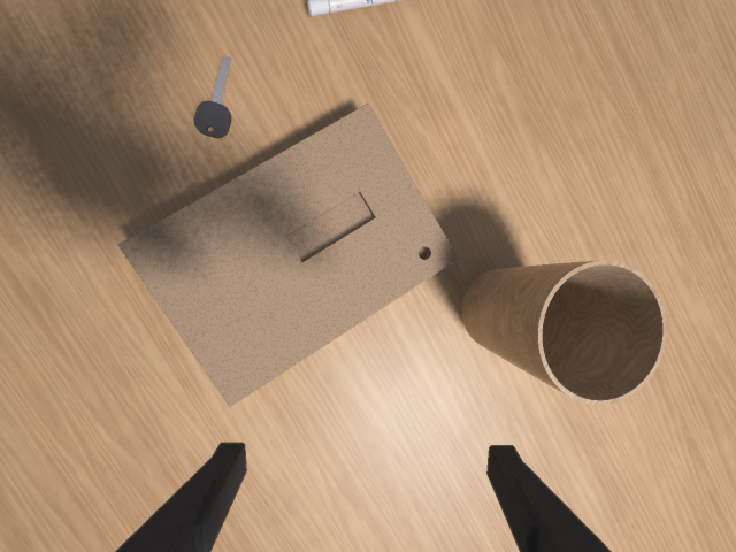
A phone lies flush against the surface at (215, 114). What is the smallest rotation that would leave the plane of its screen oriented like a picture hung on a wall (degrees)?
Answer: 90
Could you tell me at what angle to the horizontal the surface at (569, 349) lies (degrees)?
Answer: 87
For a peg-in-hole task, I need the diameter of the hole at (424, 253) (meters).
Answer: 0.009
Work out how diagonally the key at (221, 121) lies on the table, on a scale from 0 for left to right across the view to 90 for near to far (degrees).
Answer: 75
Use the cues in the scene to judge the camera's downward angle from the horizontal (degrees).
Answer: 81
